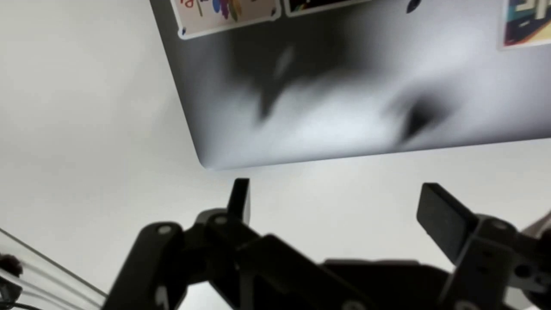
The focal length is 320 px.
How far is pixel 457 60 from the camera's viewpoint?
177 mm

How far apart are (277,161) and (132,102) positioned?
11.4 centimetres

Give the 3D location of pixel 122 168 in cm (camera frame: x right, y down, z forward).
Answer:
(-12.7, 1.0, 25.8)

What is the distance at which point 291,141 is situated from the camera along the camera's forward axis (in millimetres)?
214

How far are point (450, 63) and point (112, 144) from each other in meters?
0.242

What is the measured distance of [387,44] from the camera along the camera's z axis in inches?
7.00

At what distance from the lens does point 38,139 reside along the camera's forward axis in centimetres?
25.9

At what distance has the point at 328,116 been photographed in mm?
202

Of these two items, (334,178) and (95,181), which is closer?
(334,178)

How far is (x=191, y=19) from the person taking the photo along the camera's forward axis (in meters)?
0.189

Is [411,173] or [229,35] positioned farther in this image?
[411,173]

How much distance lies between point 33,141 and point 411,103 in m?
0.291

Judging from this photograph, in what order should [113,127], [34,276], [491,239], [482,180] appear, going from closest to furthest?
1. [491,239]
2. [482,180]
3. [113,127]
4. [34,276]

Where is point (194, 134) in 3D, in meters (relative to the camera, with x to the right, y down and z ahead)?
(-0.059, -0.016, 0.227)

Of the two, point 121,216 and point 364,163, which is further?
point 121,216

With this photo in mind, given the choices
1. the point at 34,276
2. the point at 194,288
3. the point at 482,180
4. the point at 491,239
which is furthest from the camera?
the point at 34,276

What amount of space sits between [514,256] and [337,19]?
13.9cm

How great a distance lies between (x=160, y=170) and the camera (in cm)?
25.2

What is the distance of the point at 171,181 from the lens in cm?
25.5

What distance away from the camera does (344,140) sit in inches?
8.17

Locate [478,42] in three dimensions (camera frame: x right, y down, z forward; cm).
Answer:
(10.9, -6.2, 17.1)

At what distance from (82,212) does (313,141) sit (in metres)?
0.222

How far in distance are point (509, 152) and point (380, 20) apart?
122 millimetres
